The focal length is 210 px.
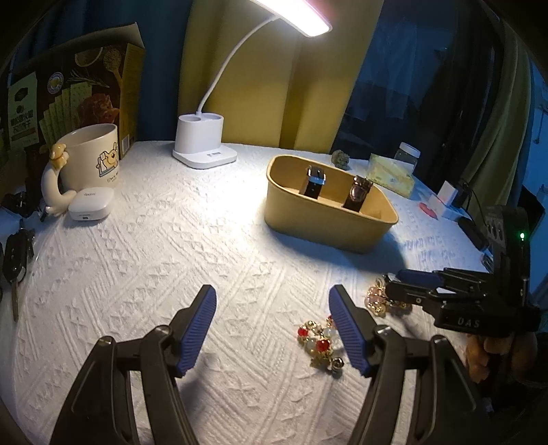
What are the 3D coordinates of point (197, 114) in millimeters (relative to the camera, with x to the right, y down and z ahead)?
(-132, -215, 318)

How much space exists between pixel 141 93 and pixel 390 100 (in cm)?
139.2

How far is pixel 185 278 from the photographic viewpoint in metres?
0.16

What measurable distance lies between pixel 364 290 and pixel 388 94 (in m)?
1.43

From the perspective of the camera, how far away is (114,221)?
186 mm

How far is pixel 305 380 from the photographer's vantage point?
121mm

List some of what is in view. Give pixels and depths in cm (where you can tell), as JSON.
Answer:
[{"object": "cracker box", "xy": [68, 88]}, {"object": "bracelet", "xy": [319, 337]}, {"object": "cream mug", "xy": [90, 154]}, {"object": "earbud case", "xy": [90, 203]}, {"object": "jar", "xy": [405, 155], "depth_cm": 46.6}]

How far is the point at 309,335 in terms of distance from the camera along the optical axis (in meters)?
0.15

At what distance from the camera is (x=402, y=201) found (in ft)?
1.35

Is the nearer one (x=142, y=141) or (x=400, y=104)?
(x=142, y=141)

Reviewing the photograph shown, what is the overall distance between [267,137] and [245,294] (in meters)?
0.40

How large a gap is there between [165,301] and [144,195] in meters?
0.15

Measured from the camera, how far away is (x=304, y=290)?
18.5 cm

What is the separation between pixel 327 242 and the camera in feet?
0.77

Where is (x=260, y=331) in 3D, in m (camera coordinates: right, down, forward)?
(-0.008, 0.073, 0.146)

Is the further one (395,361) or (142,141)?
(142,141)

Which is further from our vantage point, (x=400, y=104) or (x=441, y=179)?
(x=400, y=104)

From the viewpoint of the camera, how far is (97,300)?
120 millimetres
